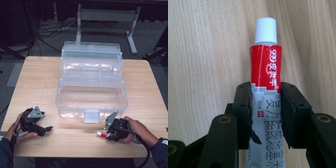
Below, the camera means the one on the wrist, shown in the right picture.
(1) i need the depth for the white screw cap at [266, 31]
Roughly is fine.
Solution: 8 centimeters, roughly.
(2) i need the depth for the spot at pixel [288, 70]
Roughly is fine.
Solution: 11 centimeters, roughly.
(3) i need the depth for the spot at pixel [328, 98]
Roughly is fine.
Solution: 11 centimeters, roughly.
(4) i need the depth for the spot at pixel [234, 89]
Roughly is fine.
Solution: 11 centimeters, roughly.
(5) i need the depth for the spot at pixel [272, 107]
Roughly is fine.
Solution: 8 centimeters, roughly.
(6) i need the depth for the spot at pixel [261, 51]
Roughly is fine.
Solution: 8 centimeters, roughly.
